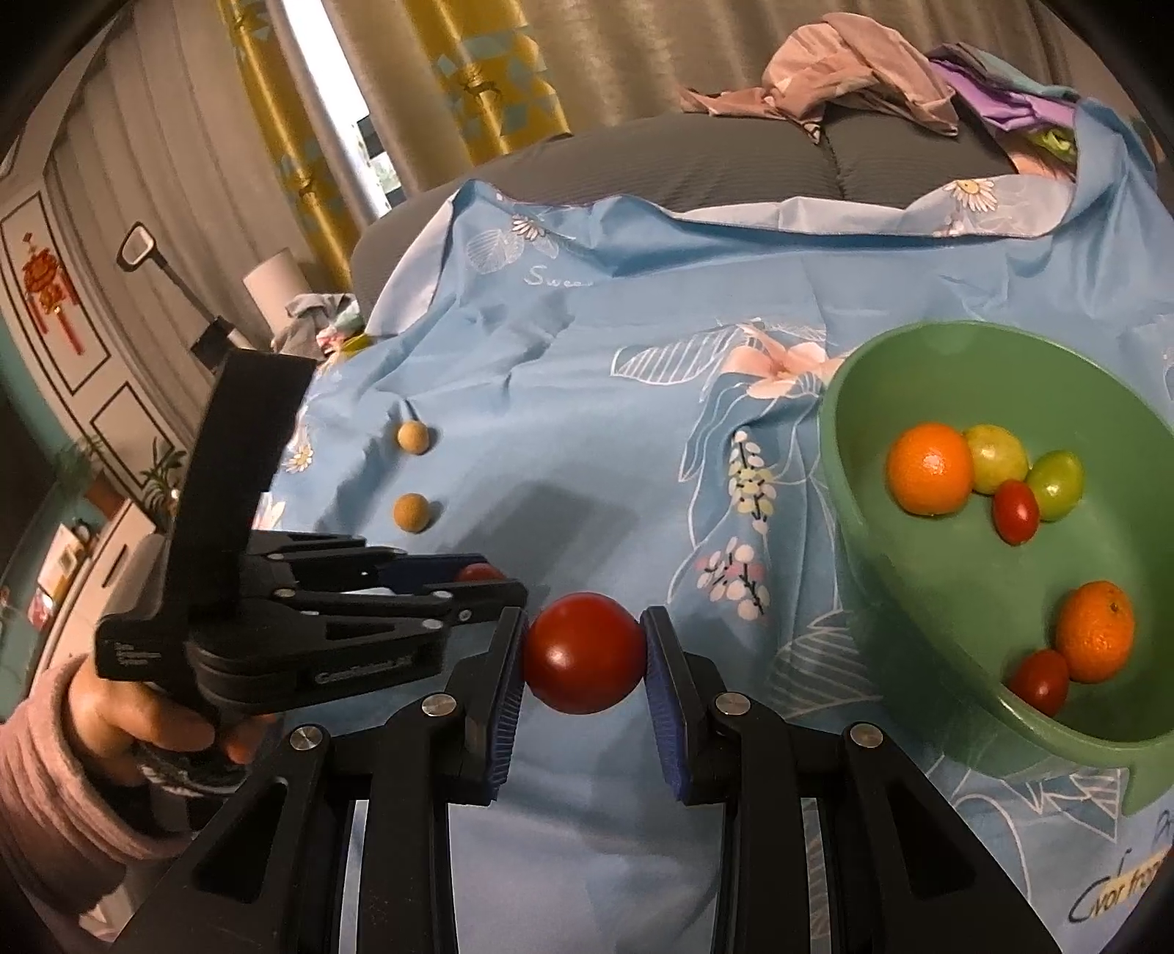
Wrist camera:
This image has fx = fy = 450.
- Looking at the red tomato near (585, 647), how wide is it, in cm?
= 3.1
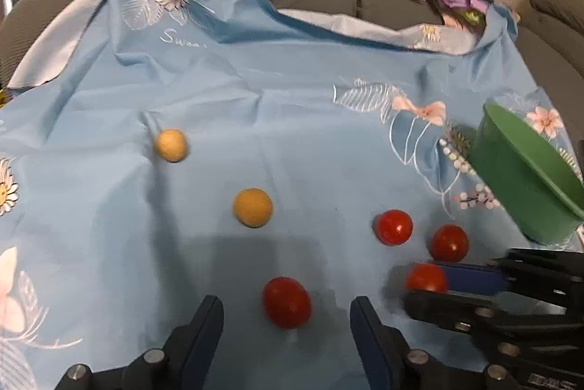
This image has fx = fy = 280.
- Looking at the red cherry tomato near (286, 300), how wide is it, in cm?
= 2.4
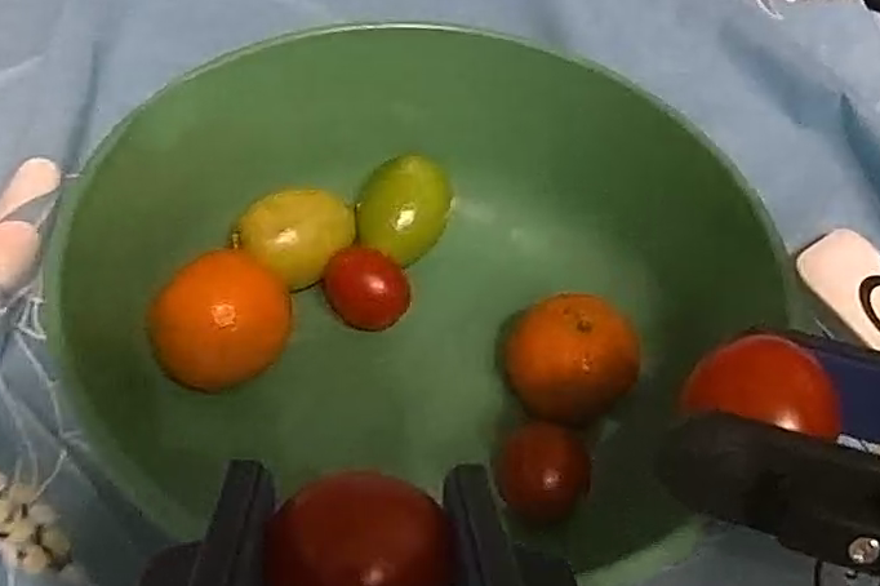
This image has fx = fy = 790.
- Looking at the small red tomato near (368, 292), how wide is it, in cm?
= 3.1
